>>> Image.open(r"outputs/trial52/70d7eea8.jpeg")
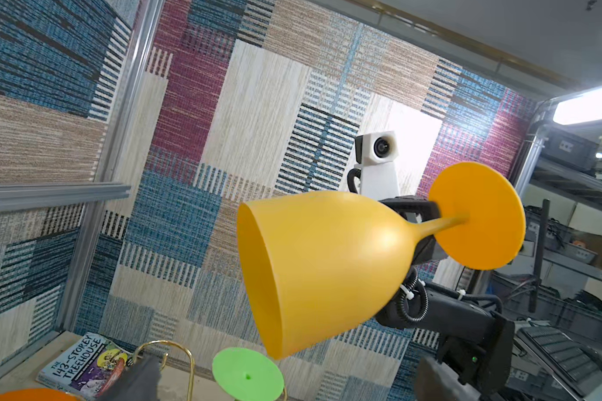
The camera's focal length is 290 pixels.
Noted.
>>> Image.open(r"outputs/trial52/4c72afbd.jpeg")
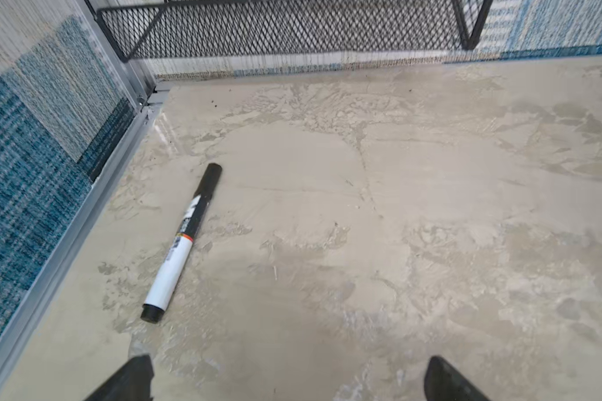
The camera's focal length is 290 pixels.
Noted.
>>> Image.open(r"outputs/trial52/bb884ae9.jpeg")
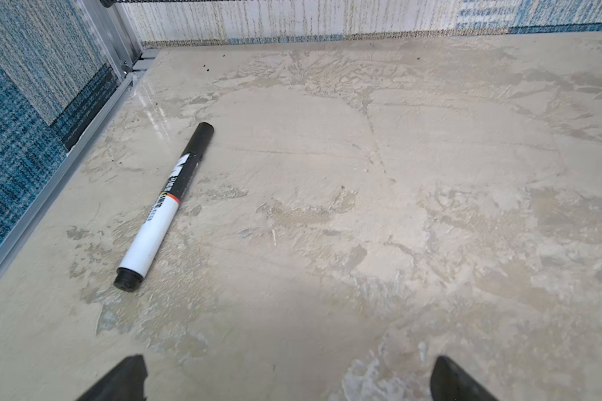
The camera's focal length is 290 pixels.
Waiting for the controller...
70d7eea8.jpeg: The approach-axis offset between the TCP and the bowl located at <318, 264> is 53 mm.
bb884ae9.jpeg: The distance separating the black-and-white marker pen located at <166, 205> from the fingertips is 150 mm.
